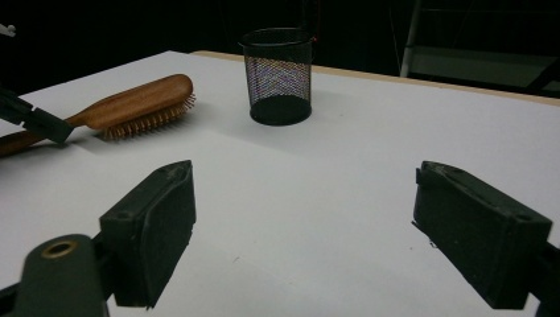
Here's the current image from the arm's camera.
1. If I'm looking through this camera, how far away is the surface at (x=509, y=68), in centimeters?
roughly 119.7 centimeters
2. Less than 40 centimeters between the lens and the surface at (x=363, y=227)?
yep
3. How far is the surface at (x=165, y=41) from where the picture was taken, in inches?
roughly 61.5 inches
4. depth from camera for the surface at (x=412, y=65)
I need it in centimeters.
roughly 151.0 centimeters
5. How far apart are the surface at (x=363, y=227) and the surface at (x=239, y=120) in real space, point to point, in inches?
roughly 8.6 inches
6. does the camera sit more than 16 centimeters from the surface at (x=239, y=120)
yep
